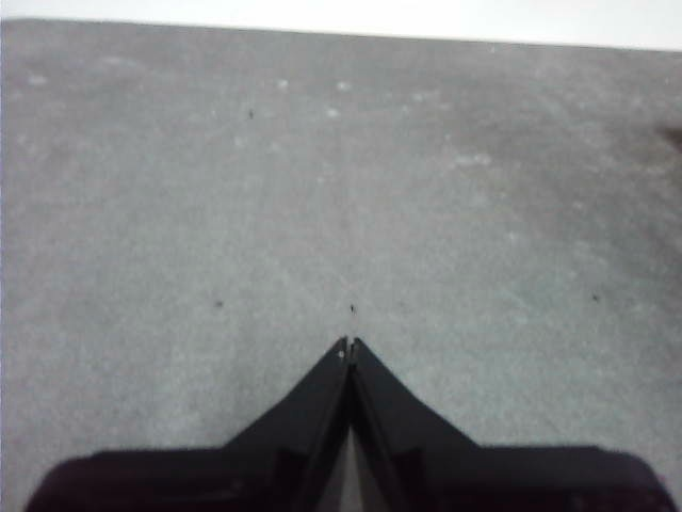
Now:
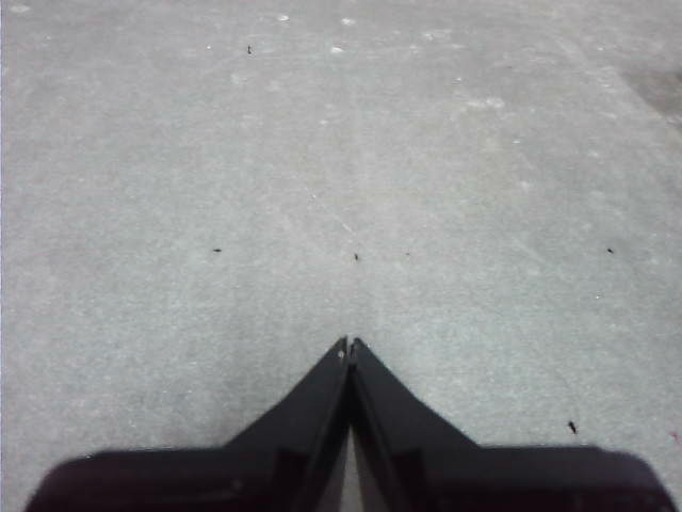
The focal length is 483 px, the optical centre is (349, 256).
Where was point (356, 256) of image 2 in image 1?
[352, 307]
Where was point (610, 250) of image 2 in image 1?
[595, 297]
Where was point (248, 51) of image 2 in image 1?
[250, 115]
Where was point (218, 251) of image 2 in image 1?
[221, 304]
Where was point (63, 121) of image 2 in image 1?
[76, 184]
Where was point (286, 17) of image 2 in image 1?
[285, 83]
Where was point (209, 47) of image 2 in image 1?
[214, 112]
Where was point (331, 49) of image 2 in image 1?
[328, 112]
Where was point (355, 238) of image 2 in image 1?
[350, 289]
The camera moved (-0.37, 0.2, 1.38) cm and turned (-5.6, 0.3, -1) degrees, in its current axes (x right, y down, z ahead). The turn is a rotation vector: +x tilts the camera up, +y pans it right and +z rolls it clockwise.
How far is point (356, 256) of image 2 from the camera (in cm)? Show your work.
Match in image 1: (352, 307)
Lens distortion: small
Corrected for the turn = (352, 307) rotated by (5.6, -0.3, 1) degrees = (349, 260)
Disparity in x = 349 - 356 = -7 px, too small to triangulate
Depth ≈ 25.5 cm
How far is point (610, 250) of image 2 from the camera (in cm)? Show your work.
Match in image 1: (595, 297)
Lens distortion: small
Corrected for the turn = (595, 297) rotated by (5.6, -0.3, 1) degrees = (591, 254)
Disparity in x = 591 - 610 = -19 px
Pixels from centre = 591 - 349 = 242 px
Depth = (focal length * move right - pixels from centre * move ahead) / disparity = (483 * (-0.37) - 242 * 1.38) / (-19) = (-178.71 - 333.96) / (-19) = -512.67 / (-19) = 27.0 cm
